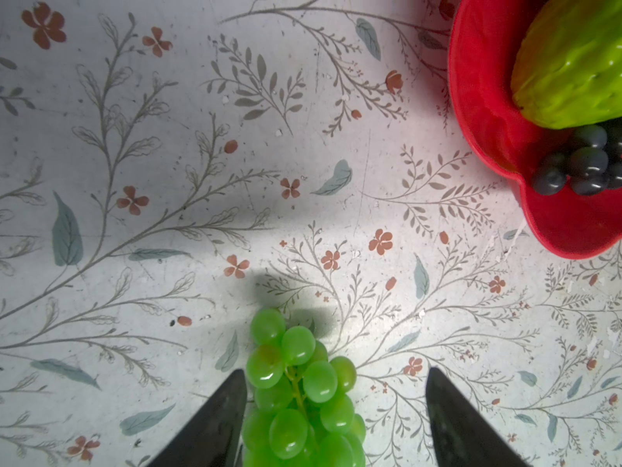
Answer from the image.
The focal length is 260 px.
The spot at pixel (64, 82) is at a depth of 0.14m.
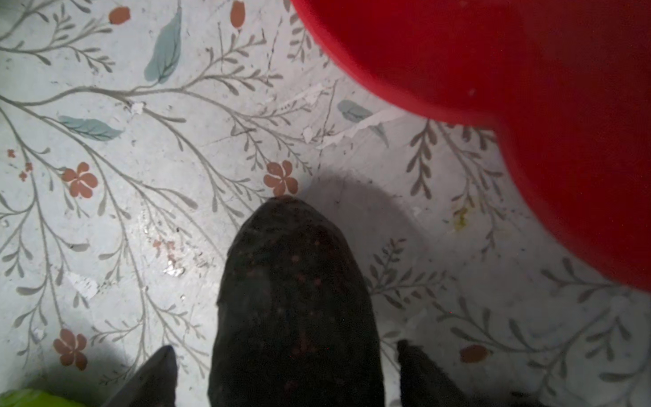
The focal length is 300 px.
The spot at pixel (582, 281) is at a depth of 0.13m.
